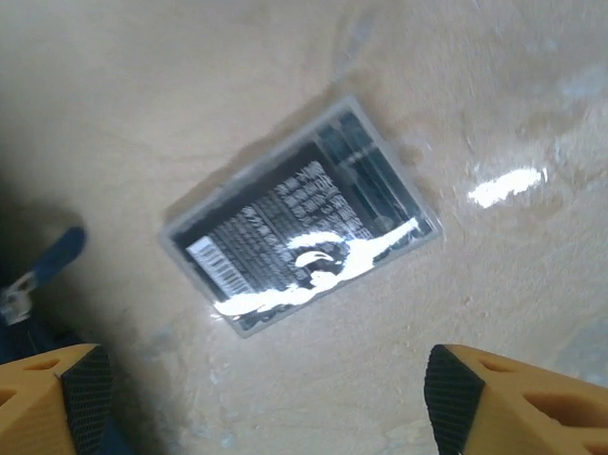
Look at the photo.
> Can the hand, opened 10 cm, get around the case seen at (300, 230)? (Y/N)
Y
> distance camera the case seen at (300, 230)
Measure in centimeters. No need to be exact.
about 16 cm
